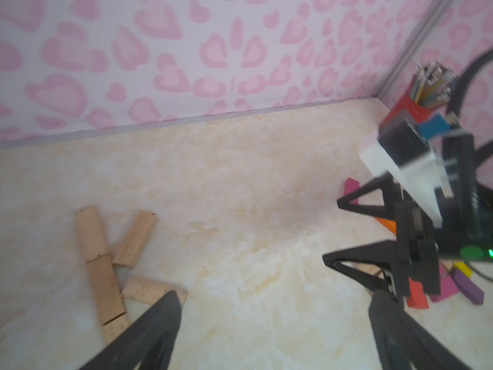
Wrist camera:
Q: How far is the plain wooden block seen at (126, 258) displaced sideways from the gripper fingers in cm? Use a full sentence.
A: The lateral move that lines the hand up with the plain wooden block seen at (126, 258) is 20.1 cm to the left.
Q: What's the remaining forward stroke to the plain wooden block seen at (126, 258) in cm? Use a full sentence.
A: In the pointing direction, the distance still to close between the jaws and the plain wooden block seen at (126, 258) is 14.4 cm.
